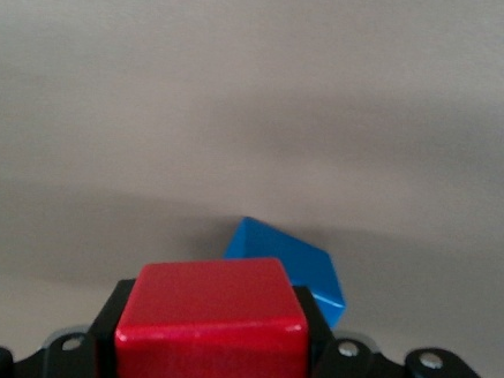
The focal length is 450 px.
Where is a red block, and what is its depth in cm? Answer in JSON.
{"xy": [211, 341], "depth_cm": 11.5}
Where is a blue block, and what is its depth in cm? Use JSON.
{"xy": [308, 264], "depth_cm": 20.7}
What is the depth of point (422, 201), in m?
0.22
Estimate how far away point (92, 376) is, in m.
0.10
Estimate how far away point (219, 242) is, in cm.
23.1
